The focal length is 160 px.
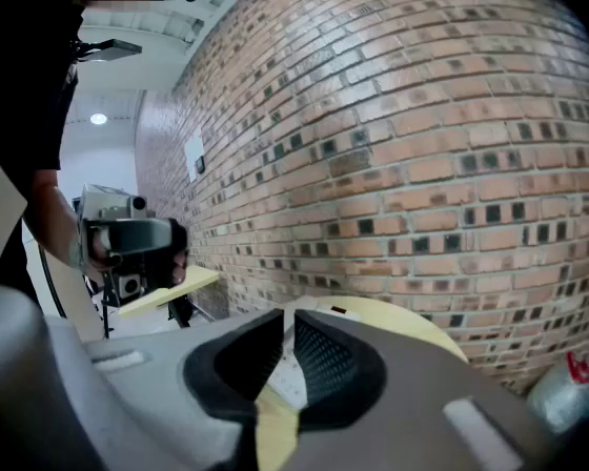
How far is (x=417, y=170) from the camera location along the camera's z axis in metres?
0.315

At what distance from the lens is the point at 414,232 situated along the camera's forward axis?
35.5cm

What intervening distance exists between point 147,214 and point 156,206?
2.781m

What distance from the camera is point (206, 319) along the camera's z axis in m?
1.609

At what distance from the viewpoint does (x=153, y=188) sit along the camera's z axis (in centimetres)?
196.3

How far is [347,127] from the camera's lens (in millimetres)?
376

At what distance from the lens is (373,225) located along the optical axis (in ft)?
1.352

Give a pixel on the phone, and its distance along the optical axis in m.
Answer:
[284,375], 0.234 m

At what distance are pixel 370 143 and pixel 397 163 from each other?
8.5 cm

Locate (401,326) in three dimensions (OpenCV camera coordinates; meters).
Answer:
(0.256, 0.217, 0.312)

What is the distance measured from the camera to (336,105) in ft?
1.215

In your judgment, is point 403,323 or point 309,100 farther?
point 309,100

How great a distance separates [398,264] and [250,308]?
2.803ft

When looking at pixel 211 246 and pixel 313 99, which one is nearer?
pixel 313 99

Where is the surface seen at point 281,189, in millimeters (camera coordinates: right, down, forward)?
(-47, -166, 559)

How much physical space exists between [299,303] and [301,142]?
475 mm

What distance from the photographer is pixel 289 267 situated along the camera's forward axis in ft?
2.085

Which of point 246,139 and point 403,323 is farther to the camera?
point 246,139
